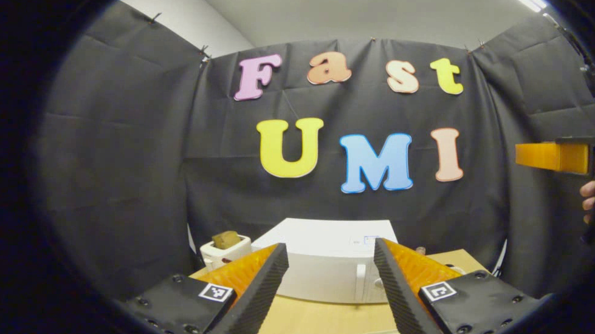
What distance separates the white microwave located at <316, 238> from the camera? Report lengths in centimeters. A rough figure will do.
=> Around 60 centimeters
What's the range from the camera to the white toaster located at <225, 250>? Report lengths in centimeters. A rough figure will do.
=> Around 67 centimeters
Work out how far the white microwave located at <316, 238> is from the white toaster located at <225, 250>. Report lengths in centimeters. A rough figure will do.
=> Around 37 centimeters
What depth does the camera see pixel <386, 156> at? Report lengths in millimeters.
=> Around 918 millimeters
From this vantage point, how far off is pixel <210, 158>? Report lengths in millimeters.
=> Around 1083 millimeters
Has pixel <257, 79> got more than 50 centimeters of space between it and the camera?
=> Yes
